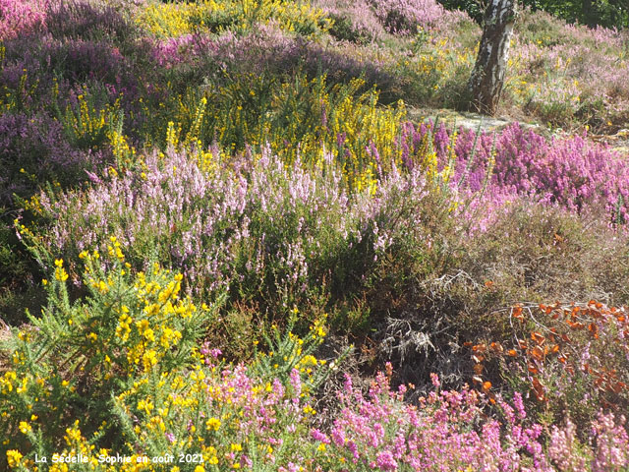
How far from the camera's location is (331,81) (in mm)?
7031

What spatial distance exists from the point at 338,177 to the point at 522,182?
6.27ft

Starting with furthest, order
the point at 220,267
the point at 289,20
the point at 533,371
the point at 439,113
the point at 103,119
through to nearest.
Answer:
the point at 289,20 → the point at 439,113 → the point at 103,119 → the point at 220,267 → the point at 533,371

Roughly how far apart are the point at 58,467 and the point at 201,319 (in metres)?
0.79

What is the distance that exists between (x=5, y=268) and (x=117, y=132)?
138cm

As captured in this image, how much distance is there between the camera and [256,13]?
9211 mm

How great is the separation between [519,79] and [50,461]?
8.41 meters

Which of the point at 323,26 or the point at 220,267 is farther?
the point at 323,26

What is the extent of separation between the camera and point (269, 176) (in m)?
3.48

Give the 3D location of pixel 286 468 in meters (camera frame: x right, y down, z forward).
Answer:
(-0.11, 0.91, 1.84)

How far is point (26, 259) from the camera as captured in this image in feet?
10.6

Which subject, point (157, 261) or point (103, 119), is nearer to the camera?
point (157, 261)

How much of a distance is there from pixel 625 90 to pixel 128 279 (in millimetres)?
8282

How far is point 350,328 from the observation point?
2.74 metres

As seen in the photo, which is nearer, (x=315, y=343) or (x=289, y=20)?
(x=315, y=343)

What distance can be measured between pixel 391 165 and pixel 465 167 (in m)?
0.65

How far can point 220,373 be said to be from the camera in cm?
250

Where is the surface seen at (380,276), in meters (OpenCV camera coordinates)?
(0.41, 0.25, 2.91)

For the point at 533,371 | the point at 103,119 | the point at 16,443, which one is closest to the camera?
the point at 16,443

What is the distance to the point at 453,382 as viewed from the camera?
2588mm

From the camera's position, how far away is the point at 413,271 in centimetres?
285

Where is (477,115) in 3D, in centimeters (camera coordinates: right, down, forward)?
(230, -170, 667)

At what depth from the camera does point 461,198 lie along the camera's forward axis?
12.3 ft
